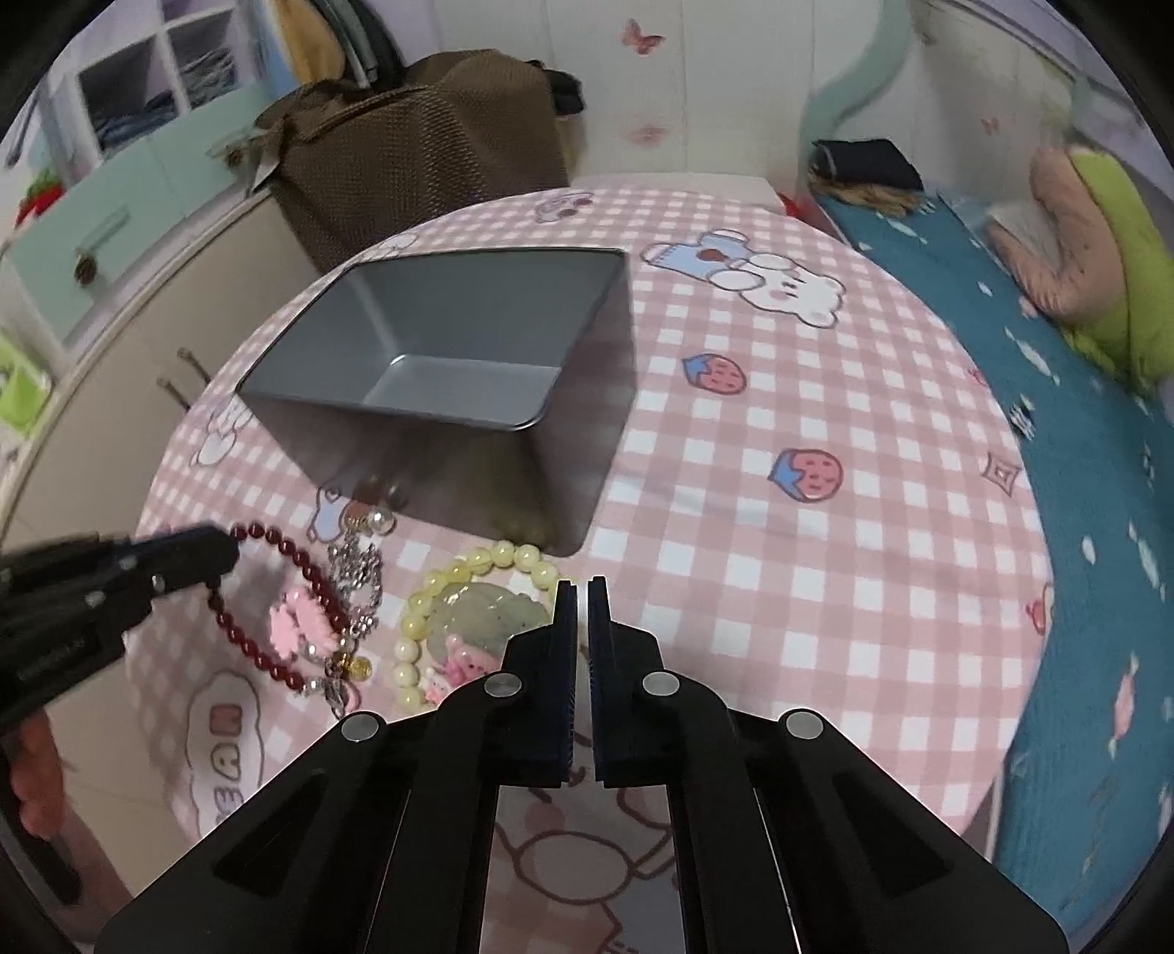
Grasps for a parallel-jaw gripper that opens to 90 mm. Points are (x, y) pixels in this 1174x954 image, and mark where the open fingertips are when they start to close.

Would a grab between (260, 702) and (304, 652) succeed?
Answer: No

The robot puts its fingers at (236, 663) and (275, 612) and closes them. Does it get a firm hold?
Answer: Yes

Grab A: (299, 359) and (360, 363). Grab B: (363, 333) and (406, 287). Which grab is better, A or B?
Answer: A

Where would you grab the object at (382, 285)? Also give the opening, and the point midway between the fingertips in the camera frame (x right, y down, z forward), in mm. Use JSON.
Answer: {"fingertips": [[284, 505], [399, 404]], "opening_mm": 60, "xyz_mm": [-90, -13, 155]}

